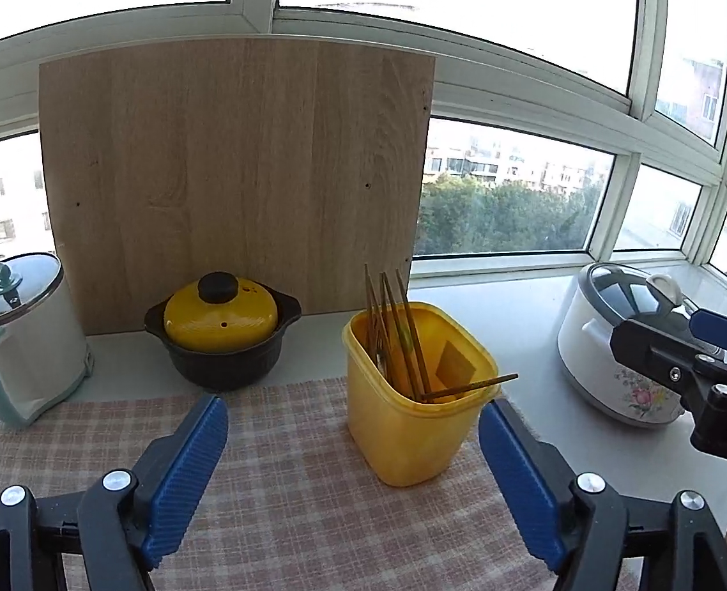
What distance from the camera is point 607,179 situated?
0.856 meters

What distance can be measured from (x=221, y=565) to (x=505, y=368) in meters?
0.460

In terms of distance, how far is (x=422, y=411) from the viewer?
291 millimetres

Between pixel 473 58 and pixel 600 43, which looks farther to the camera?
pixel 600 43

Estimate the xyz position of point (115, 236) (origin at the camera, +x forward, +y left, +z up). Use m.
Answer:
(0.456, 0.336, 0.081)

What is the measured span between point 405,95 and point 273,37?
7.94 inches

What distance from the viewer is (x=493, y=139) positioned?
69.6 centimetres

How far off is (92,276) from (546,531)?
588 mm

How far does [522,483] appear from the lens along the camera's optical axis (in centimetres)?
8.6

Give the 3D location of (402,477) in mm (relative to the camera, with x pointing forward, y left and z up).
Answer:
(360, -39, -180)

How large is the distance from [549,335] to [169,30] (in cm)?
76.1

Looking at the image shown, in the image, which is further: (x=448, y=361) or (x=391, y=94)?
(x=391, y=94)

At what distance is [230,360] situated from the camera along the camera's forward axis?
1.367 ft

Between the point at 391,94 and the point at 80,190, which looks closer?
the point at 80,190

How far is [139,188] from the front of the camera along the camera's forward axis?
1.446 ft

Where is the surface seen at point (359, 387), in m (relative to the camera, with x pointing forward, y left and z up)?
(0.361, 0.004, -0.086)

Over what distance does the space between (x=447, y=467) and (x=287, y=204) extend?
15.46 inches

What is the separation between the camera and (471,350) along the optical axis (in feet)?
1.222

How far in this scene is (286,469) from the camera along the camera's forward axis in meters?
0.376

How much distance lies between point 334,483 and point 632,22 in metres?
1.167

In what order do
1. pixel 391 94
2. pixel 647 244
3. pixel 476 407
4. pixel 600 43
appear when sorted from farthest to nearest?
pixel 647 244, pixel 600 43, pixel 391 94, pixel 476 407

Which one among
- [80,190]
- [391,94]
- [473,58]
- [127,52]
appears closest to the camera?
[127,52]

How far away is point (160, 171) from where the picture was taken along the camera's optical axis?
442 millimetres
